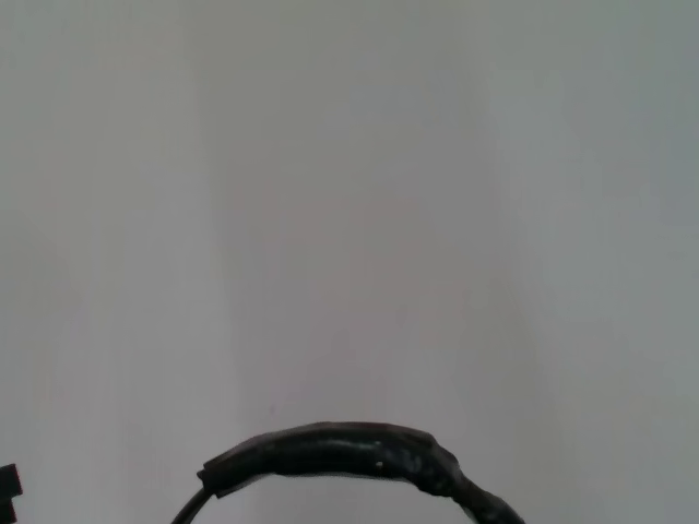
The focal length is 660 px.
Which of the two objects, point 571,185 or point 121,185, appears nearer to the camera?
point 571,185

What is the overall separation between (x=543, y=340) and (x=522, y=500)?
11.4cm

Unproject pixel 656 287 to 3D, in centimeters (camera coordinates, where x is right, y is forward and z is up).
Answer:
(18.2, 40.4, -1.5)

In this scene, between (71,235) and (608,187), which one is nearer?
(608,187)

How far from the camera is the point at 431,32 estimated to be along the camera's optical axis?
1.443 ft

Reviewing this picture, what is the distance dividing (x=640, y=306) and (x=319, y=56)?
11.00 inches

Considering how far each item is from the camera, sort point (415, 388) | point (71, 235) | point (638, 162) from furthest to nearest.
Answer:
point (71, 235), point (415, 388), point (638, 162)

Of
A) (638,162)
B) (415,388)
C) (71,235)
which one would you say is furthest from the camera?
(71,235)

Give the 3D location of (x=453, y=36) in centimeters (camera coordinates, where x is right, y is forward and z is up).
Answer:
(6.3, 43.3, 14.8)

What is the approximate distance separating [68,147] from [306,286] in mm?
266

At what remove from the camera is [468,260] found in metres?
0.455

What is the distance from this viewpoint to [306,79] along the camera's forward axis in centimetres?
49.2

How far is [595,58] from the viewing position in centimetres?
39.3

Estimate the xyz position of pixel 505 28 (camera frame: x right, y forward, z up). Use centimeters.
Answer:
(9.2, 41.6, 14.7)

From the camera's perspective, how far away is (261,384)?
1.767ft

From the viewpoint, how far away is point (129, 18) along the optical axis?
559 mm

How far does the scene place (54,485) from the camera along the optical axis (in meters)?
0.637

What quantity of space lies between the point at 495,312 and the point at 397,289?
7.3 cm

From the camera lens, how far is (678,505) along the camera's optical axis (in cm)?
41.8

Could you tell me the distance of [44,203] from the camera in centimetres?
61.7

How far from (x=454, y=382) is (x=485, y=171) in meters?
0.150

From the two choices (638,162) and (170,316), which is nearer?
(638,162)

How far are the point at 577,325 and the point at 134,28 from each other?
1.392 feet
